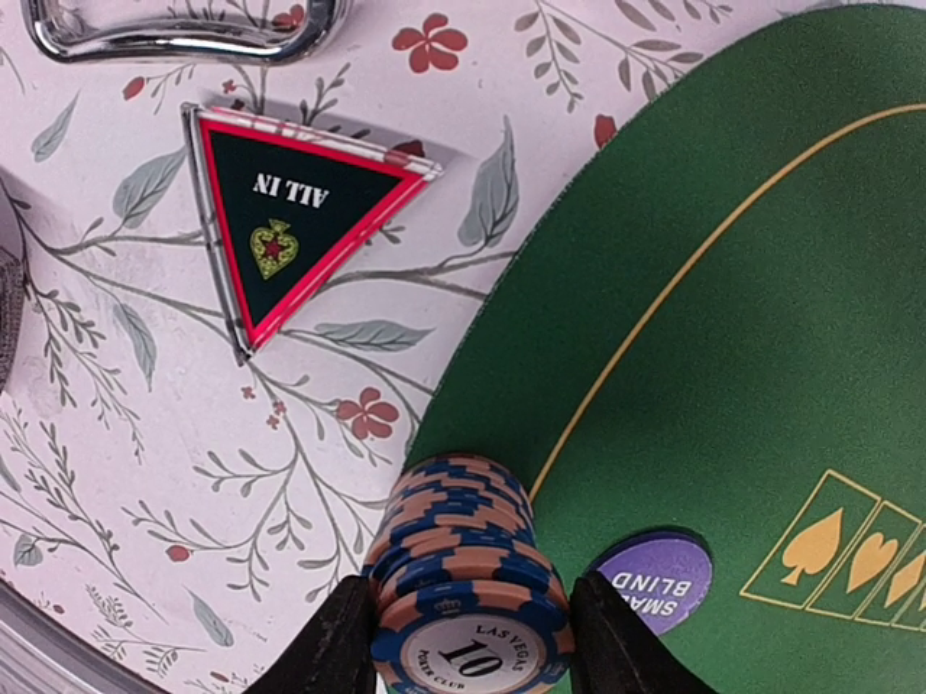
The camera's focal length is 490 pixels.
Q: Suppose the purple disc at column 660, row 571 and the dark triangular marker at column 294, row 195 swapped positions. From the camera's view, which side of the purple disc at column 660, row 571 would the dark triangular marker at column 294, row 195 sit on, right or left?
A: right
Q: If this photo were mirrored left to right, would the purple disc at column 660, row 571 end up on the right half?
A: no
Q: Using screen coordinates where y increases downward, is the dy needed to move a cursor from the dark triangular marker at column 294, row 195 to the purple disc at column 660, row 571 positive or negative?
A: positive
